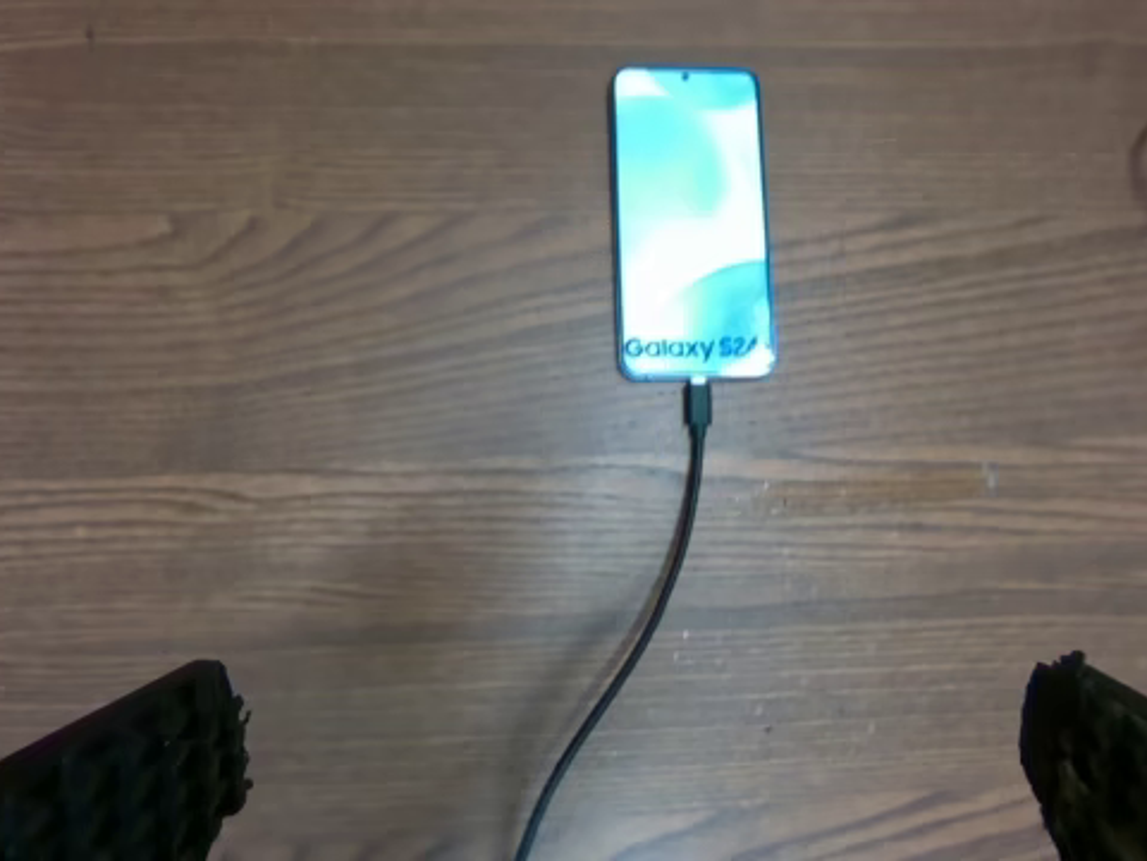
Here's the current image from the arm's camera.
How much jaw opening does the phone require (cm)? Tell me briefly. I'd estimate 7 cm.
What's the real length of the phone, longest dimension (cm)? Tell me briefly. It measures roughly 16 cm.
